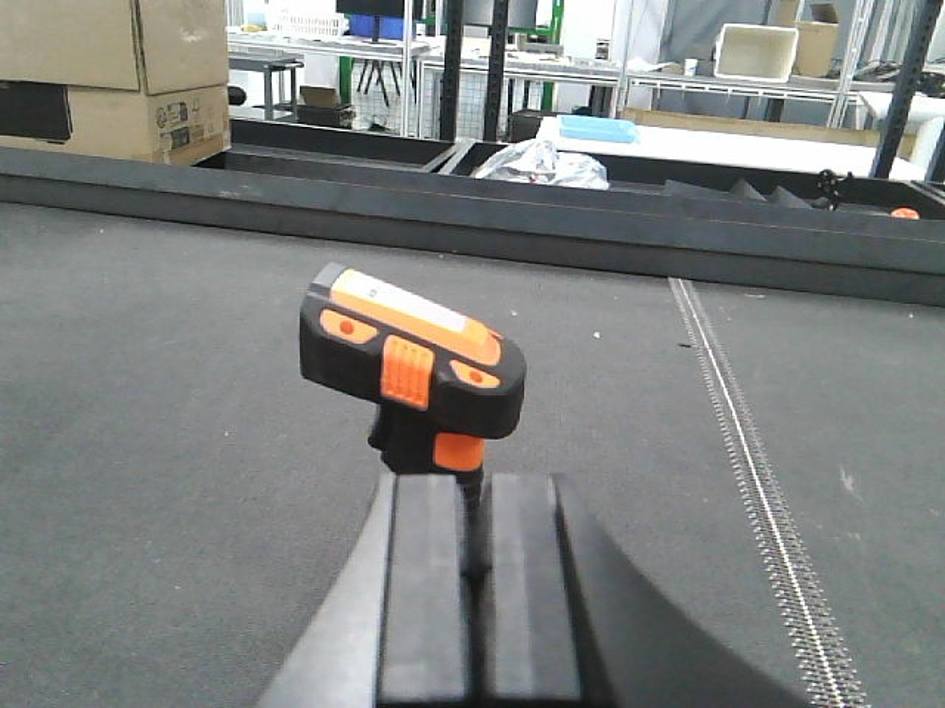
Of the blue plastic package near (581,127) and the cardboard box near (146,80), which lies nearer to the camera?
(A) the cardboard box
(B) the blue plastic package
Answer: A
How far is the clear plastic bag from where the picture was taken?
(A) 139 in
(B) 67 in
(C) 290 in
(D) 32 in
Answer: B
